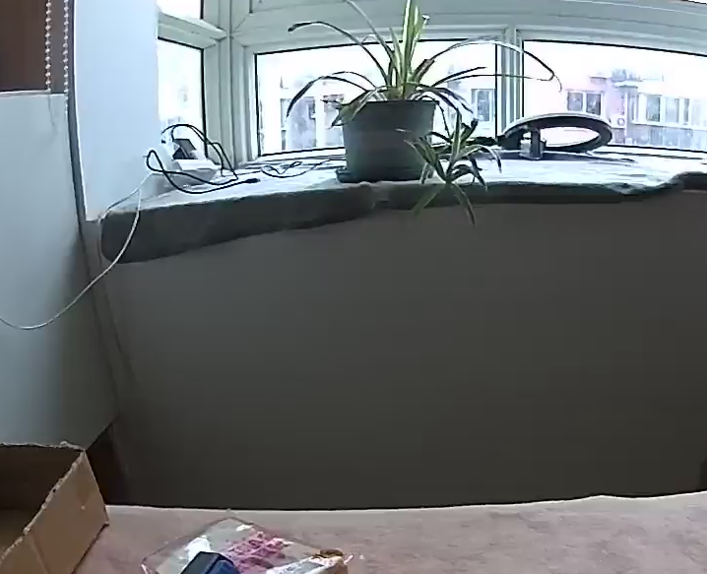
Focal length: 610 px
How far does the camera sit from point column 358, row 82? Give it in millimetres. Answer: 876 mm from the camera.
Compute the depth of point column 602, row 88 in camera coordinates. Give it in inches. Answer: Close to 57.2 in.
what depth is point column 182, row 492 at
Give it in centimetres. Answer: 98.0 cm or so.
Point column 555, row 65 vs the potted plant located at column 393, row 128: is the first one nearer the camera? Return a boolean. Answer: false
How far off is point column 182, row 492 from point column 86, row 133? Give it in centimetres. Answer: Around 61.1 cm.
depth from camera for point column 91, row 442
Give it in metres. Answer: Somewhere near 0.875 m.
